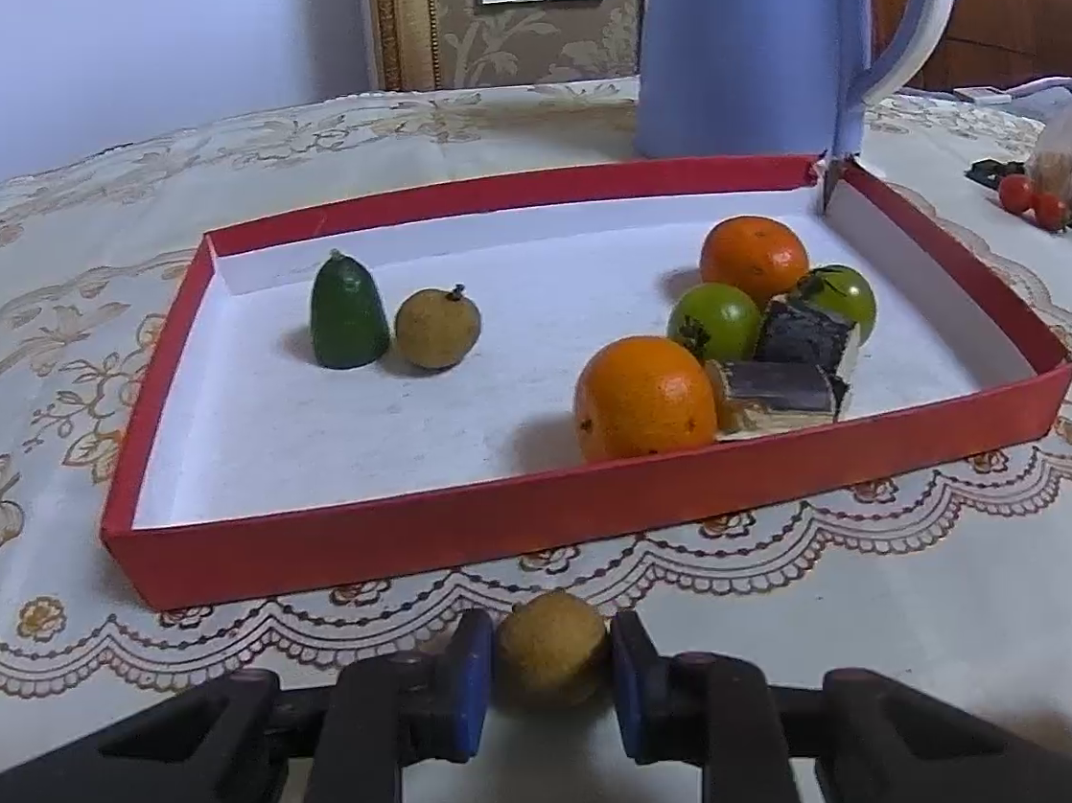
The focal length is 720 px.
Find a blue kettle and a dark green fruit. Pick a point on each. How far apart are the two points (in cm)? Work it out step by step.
Blue kettle: pixel (757, 20), depth: about 33.0 cm
Dark green fruit: pixel (346, 323), depth: about 24.7 cm
Gap in the image plane: about 26.7 cm
Depth gap = 33.0 - 24.7 = 8.3 cm
Straight-line distance = sqrt(gap in the image plane^2 + depth gap^2) = sqrt(26.7^2 + 8.3^2) = 28.0 cm
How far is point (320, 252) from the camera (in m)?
0.30
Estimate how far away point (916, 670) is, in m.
0.16
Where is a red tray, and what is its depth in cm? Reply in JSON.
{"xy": [267, 470], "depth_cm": 21.9}
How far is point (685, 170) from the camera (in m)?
0.32
